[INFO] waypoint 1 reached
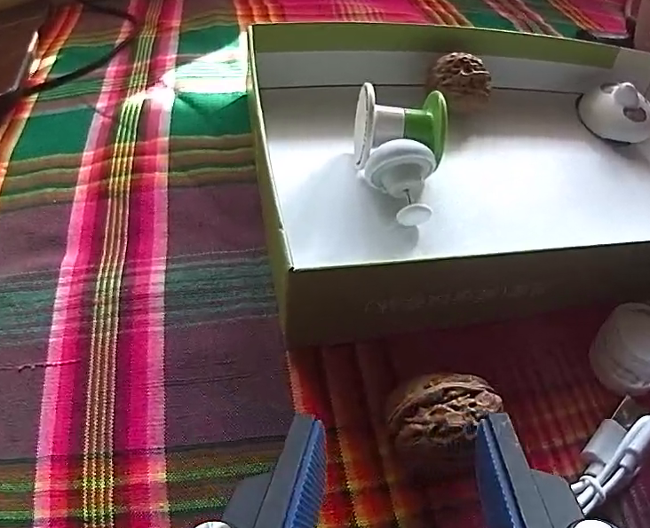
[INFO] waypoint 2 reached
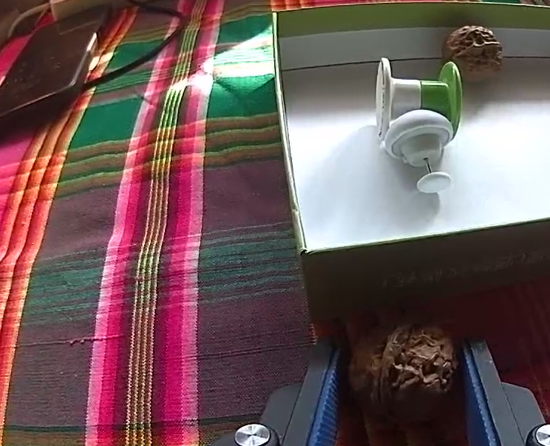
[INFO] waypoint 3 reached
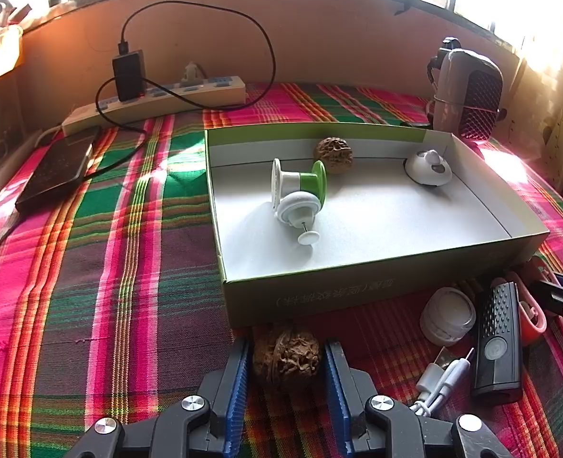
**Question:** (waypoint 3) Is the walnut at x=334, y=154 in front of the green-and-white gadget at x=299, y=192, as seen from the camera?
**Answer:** no

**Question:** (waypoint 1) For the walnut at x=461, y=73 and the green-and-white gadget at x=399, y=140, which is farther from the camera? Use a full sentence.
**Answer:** Comparing the green-and-white gadget at x=399, y=140 and the walnut at x=461, y=73, the more distant object is the walnut.

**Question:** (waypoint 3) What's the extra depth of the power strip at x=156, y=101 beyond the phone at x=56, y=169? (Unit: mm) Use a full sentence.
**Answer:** From the camera, the power strip at x=156, y=101 is more distant than the phone at x=56, y=169 by 103 millimetres.

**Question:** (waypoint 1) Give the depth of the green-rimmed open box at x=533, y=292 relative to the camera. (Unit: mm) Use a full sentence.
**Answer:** The distance between the camera and the green-rimmed open box at x=533, y=292 comes out to 157 millimetres.

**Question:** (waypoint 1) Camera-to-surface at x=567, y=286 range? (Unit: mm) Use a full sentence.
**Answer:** The camera is separated from the surface at x=567, y=286 by 159 millimetres.

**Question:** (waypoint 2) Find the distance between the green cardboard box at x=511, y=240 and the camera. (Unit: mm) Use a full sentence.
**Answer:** As far as I can tell, the green cardboard box at x=511, y=240 is 109 millimetres from the camera.

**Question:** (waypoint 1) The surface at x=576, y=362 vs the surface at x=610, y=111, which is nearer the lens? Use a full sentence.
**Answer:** Of the surface at x=576, y=362 and the surface at x=610, y=111, nearest the camera position is the surface at x=576, y=362.

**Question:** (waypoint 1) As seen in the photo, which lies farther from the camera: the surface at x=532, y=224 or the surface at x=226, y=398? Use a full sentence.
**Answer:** Out of the surface at x=532, y=224 and the surface at x=226, y=398, the one further from the camera is the surface at x=532, y=224.

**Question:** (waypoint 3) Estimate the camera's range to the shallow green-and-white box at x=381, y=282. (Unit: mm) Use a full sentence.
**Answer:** The distance between the camera and the shallow green-and-white box at x=381, y=282 comes out to 131 millimetres.

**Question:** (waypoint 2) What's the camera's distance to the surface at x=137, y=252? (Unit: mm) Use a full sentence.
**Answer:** Looking through the camera, the surface at x=137, y=252 is about 165 millimetres away.

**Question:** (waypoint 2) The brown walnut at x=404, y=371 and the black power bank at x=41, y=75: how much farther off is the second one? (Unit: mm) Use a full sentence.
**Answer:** Compared with the brown walnut at x=404, y=371, the black power bank at x=41, y=75 is farther from the lens by 158 millimetres.

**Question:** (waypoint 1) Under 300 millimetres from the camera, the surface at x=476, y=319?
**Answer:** yes

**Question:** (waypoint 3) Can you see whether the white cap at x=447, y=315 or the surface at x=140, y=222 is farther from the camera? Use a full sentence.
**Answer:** Between the white cap at x=447, y=315 and the surface at x=140, y=222, the more distant from the lens is the surface at x=140, y=222.

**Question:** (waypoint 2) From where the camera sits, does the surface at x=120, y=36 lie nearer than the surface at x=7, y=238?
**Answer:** no

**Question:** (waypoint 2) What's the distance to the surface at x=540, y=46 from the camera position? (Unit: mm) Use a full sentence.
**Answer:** The surface at x=540, y=46 appears at a camera distance of 213 millimetres.

